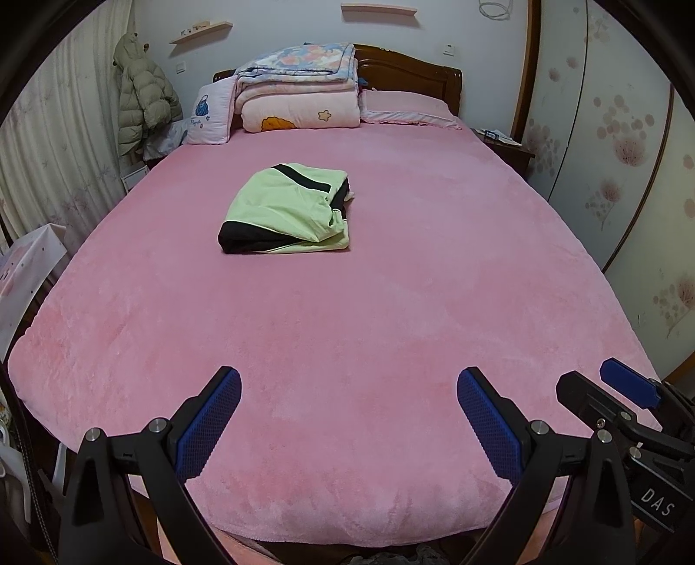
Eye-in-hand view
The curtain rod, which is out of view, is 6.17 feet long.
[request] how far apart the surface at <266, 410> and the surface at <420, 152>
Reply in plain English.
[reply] It comes to 105.4 centimetres.
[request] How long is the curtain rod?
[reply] 6.17 feet
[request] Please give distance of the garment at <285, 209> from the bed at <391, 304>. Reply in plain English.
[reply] Estimated: 30.6 centimetres.
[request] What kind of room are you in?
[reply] This is a bedroom.
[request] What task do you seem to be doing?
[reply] Folding a garment
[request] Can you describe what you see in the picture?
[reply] A light green and black garment lies folded on a large pink-covered bed, with bedding piled at the headboard, floral wardrobe doors on the right, and black gripper jaws with blue pads in the foreground.
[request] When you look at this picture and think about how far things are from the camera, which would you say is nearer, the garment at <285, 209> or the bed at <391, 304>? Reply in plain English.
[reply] The bed.
